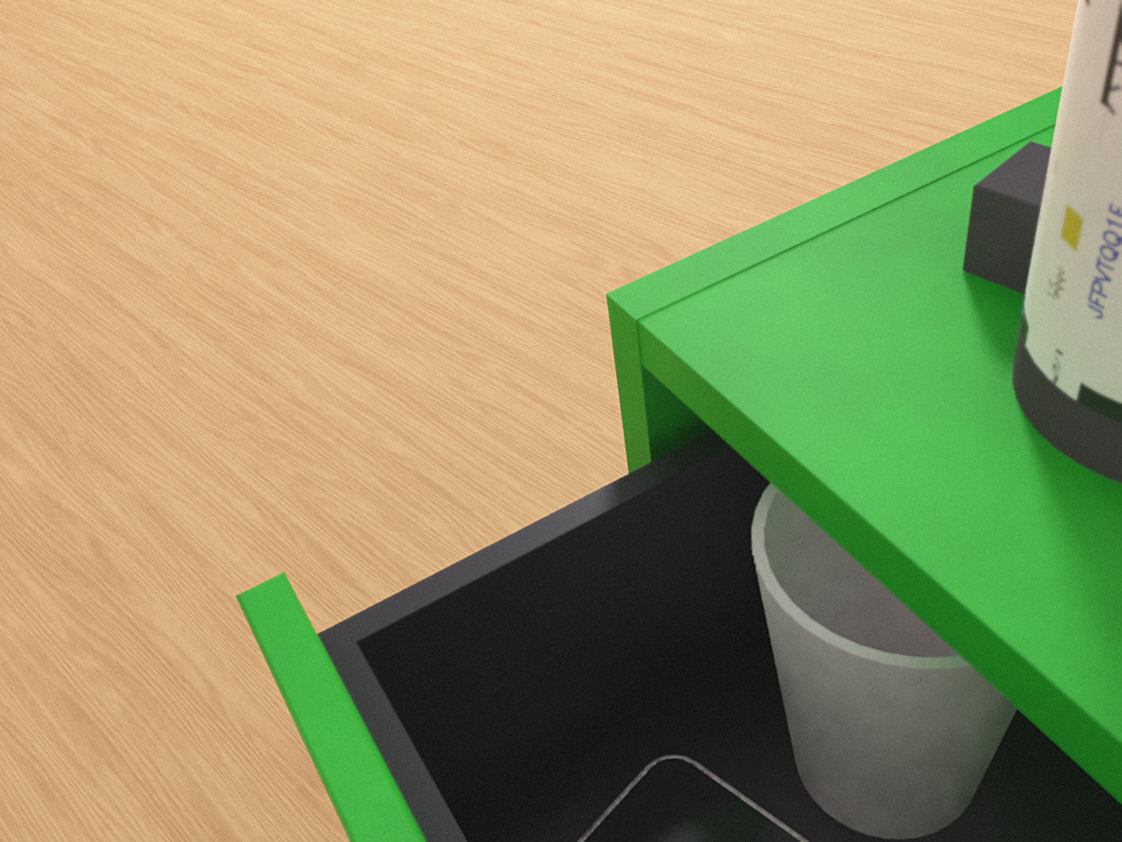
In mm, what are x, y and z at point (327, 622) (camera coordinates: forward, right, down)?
(606, -125, 108)

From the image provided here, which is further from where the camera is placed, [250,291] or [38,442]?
[250,291]

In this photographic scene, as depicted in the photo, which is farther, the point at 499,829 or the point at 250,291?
the point at 250,291

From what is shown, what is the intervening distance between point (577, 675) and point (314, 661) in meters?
0.11

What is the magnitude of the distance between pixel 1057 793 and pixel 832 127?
0.70 meters

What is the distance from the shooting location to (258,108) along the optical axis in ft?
3.58

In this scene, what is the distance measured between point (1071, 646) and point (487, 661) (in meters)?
0.15

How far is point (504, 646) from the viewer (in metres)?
0.30

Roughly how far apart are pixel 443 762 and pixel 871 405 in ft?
0.51

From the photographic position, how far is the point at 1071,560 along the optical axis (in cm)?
21.3

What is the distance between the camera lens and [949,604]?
213mm

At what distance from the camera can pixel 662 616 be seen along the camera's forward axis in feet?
1.09

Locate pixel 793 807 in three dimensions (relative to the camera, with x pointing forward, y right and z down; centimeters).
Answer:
(32.8, 6.8, 11.3)

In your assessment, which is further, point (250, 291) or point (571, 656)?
point (250, 291)

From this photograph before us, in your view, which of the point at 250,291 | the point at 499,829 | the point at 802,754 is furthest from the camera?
the point at 250,291

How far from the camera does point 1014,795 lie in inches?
12.69

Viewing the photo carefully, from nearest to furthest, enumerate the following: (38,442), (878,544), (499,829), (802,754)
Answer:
(878,544) → (802,754) → (499,829) → (38,442)

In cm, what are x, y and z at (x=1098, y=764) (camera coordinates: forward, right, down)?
(19.3, 9.2, 5.9)

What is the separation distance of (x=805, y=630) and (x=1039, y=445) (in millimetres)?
65

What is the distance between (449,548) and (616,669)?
31.1 cm

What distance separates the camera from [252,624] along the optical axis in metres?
0.25

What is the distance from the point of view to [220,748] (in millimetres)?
556

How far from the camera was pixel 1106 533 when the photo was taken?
21.6 cm
